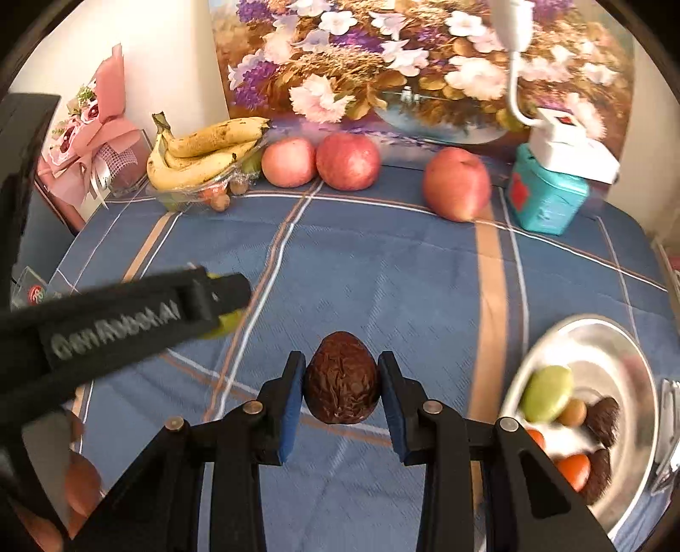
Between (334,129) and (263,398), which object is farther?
(334,129)

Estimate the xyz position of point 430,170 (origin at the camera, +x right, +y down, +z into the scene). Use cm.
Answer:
(9.1, -12.0, 22.8)

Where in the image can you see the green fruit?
(228, 323)

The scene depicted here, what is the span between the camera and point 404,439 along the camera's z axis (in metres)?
0.06

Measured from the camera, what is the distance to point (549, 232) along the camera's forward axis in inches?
8.91

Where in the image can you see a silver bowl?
(638,365)

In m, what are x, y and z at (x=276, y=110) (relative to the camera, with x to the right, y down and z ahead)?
(-0.085, -0.248, 0.287)

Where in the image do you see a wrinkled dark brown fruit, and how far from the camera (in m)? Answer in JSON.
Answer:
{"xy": [342, 390], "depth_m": 0.092}

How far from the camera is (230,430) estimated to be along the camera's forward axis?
0.203 feet

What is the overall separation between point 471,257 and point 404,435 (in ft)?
0.66

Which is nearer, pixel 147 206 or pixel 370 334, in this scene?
pixel 370 334

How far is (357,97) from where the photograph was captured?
25.2cm

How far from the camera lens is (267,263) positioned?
0.25m

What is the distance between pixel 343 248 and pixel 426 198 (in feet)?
0.34

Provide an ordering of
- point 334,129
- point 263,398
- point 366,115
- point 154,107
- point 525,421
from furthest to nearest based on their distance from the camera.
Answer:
point 154,107 → point 334,129 → point 366,115 → point 525,421 → point 263,398

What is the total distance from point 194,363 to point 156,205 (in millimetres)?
321

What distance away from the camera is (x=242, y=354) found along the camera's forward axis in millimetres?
203

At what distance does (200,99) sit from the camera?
33.5 cm

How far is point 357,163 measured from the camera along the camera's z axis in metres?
0.25

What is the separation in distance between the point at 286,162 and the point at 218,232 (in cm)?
11.6
